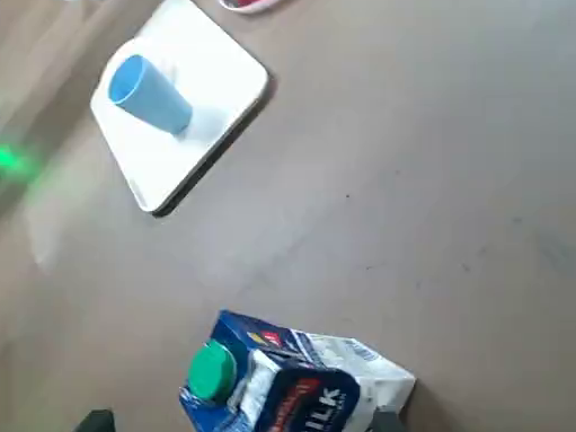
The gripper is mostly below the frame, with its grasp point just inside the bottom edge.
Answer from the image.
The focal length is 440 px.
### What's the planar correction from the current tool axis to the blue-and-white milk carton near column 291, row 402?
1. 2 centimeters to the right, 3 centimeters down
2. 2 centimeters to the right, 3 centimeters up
1

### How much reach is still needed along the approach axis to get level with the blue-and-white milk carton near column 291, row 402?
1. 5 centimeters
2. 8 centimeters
2

